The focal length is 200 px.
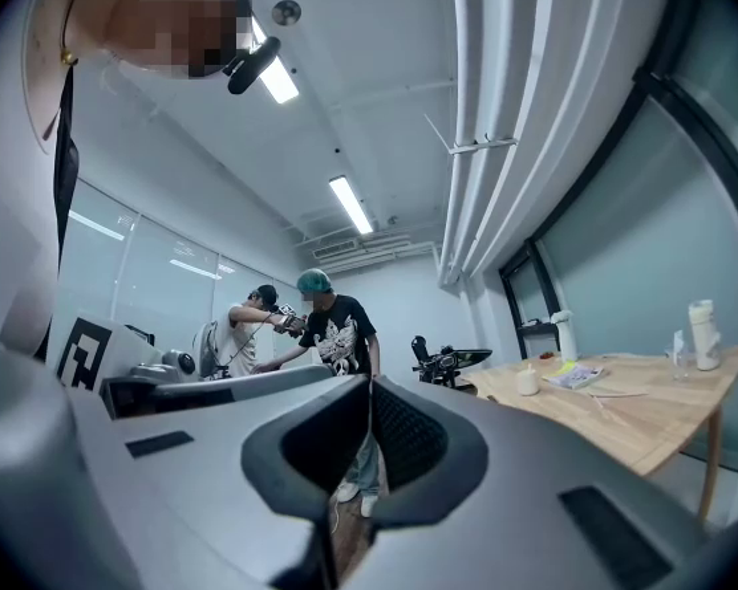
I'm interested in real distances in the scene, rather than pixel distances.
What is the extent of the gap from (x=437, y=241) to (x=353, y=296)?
6.497ft

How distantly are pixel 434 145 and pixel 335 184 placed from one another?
1.334 m

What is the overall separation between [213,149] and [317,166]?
1359mm

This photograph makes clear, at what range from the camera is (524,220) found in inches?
50.22

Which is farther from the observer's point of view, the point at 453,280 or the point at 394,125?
the point at 453,280

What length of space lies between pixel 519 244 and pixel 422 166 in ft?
5.290

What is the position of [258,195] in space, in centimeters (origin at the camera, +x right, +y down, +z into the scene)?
(-183.5, -160.3, 282.8)

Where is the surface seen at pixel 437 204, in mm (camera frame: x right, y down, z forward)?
(1193, -1564, 3175)

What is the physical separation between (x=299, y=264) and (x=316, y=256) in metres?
0.475

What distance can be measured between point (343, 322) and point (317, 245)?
10.064 feet

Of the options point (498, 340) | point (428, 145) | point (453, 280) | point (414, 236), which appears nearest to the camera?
point (428, 145)

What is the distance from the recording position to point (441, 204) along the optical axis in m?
3.168

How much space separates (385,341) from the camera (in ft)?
12.257

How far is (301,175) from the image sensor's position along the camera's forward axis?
95.10 inches

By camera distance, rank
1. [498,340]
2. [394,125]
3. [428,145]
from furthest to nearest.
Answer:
[498,340] > [428,145] > [394,125]

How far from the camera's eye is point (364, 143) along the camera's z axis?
196.8 centimetres

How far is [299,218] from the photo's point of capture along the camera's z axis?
10.723ft

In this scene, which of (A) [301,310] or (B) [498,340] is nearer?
(B) [498,340]

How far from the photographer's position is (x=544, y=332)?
5.547 ft

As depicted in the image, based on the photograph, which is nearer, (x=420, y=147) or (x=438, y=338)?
(x=420, y=147)

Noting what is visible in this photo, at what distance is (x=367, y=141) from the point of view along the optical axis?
1939 millimetres

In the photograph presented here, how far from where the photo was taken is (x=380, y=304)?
3929 mm

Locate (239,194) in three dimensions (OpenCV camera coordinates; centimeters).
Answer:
(-198.0, -149.3, 252.7)
